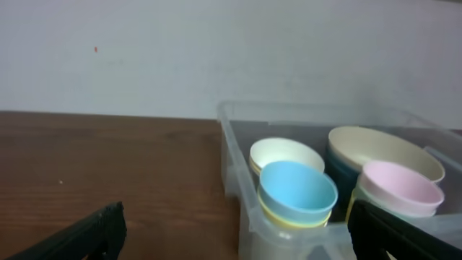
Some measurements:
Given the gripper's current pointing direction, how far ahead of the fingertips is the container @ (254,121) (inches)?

Approximately 12.6 in.

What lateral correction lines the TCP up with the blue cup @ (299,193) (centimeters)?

Probably 7.5 cm to the right.

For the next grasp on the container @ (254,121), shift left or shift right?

Should be right.

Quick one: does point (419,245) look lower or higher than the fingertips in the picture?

In the picture, point (419,245) appears lower than the fingertips.

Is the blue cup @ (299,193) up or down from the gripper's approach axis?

For pointing at the blue cup @ (299,193), the required vertical shift in the gripper's frame is down.

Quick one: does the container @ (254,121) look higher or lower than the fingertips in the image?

In the image, the container @ (254,121) appears higher than the fingertips.

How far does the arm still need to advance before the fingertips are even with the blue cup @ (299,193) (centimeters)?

Roughly 13.4 cm.

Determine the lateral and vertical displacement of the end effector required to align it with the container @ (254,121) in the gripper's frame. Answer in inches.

It's 1.6 in to the right and 4.0 in down.

